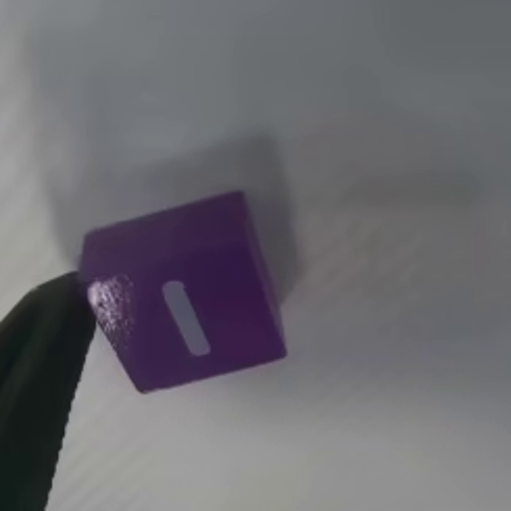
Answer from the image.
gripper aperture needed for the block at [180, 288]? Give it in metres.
About 0.03 m.
